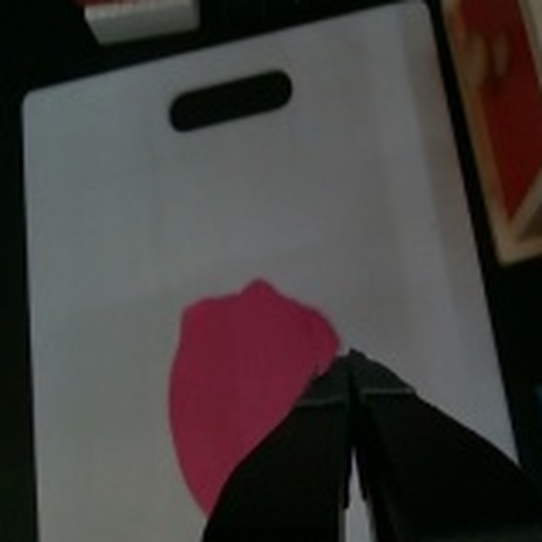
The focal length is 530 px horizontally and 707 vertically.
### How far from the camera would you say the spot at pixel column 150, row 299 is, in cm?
Approximately 33.1 cm.

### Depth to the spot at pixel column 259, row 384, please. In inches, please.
Roughly 12.2 in from the viewpoint.

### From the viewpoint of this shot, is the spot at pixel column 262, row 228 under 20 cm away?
no

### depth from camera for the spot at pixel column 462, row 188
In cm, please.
About 32.3 cm.

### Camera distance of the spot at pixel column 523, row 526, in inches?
That's 2.7 in.

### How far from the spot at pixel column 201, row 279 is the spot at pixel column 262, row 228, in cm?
About 4.4 cm, straight-line.

